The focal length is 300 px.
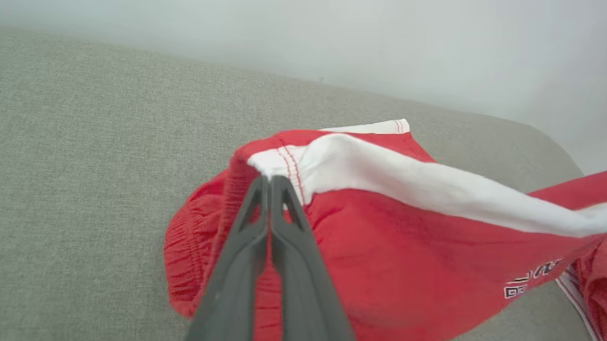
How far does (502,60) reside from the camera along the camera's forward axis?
1.988 feet

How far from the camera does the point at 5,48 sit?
0.232m

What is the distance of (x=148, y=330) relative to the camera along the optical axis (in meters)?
0.165

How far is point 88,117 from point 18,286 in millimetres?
130

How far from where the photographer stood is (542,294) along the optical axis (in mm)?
316

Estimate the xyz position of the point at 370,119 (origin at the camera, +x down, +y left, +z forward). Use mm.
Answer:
(-63, -80, 374)

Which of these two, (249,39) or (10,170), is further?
(249,39)

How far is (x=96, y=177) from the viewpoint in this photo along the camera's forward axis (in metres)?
0.196

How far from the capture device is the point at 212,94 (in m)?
0.293

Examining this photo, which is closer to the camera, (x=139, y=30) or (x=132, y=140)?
(x=132, y=140)

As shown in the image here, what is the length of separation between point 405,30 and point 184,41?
14.25 inches

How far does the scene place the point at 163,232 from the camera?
0.196 meters

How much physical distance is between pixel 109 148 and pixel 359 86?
48.2 cm

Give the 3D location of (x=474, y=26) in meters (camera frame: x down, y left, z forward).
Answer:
(-0.245, -0.290, 0.529)

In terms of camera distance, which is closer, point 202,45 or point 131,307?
point 131,307

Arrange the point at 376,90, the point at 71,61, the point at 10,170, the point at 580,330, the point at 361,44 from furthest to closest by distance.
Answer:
1. the point at 376,90
2. the point at 361,44
3. the point at 580,330
4. the point at 71,61
5. the point at 10,170

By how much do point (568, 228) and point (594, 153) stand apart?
3.733 ft

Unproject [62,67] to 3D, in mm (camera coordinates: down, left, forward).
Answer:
(-94, 219, 242)

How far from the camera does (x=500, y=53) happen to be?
0.589 meters

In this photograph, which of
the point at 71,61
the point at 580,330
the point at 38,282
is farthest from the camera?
the point at 580,330

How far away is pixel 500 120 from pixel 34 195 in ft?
2.121

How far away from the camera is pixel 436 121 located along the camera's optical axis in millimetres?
443

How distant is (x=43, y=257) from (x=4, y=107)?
13.1cm
